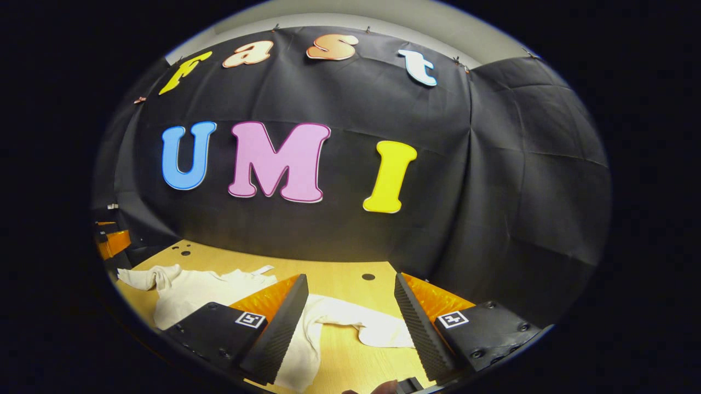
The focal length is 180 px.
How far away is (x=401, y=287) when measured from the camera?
116 mm

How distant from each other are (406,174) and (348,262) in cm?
52.6

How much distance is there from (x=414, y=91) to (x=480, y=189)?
0.579 m

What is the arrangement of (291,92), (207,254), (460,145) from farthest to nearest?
1. (460,145)
2. (207,254)
3. (291,92)

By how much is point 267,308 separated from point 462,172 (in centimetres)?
94.1

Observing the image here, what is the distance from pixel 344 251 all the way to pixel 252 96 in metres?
0.841

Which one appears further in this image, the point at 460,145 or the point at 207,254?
the point at 460,145

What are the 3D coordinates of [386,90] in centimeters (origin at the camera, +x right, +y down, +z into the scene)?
(14.2, -51.0, 56.9)

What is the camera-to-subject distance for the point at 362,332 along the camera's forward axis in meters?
0.323

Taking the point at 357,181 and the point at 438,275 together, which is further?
the point at 438,275

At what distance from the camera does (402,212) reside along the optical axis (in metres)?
0.749

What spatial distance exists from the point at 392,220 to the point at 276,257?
56.1 cm

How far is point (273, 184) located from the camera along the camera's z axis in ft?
1.910

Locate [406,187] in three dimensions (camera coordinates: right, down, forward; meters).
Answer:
(0.230, -0.066, 0.713)

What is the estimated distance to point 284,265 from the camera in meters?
0.675

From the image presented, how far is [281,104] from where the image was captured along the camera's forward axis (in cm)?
50.6

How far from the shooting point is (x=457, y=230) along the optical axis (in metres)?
0.727

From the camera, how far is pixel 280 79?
47.4cm

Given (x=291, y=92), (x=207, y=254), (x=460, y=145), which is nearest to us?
(x=291, y=92)

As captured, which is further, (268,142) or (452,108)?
(452,108)

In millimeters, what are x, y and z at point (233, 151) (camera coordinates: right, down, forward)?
(-430, -205, 514)

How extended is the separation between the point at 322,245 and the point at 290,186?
31.7cm

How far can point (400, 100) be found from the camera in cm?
59.5
